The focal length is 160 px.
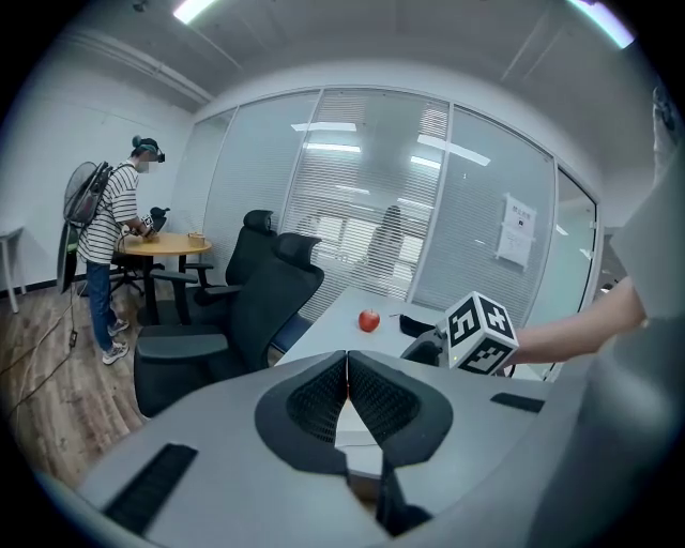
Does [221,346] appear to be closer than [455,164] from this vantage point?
Yes

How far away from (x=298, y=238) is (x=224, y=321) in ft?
2.140

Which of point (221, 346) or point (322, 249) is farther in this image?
point (322, 249)

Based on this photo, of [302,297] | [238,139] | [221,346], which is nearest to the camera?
[221,346]

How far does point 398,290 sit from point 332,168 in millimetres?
994

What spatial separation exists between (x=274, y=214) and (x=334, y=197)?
19.84 inches

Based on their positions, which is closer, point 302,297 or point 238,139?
point 302,297

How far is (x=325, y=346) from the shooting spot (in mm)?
431

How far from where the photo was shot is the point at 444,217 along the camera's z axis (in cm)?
94.4

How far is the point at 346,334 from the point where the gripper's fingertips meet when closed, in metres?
0.434

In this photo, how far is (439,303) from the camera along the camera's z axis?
1020mm

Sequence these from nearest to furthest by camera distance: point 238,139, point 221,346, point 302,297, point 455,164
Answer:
point 221,346 → point 302,297 → point 455,164 → point 238,139

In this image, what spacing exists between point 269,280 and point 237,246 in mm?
688

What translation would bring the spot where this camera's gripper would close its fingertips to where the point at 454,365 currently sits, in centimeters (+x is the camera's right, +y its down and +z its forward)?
(11.6, 5.1, 3.6)

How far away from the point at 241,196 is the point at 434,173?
1.575 m

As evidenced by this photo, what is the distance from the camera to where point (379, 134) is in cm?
94.9

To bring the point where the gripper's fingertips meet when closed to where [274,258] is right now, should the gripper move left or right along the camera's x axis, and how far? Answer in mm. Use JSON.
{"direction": "left", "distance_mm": 384}

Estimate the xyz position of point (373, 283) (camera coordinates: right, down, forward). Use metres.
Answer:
(0.202, 0.070, 1.103)

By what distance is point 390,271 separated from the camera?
42.10 inches

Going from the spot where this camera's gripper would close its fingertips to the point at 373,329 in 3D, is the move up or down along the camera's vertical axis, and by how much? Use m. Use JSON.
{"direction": "down", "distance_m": 0.150}

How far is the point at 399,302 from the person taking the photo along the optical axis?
1.019m

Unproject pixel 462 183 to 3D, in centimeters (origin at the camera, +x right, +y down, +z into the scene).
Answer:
(81.9, -61.7, 88.1)

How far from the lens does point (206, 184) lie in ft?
4.344

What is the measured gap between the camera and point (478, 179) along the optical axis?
33.38 inches

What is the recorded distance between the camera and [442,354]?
20.7 cm

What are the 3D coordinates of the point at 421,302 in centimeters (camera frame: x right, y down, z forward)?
(53.4, 20.3, 104.5)

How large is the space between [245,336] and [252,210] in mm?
1066
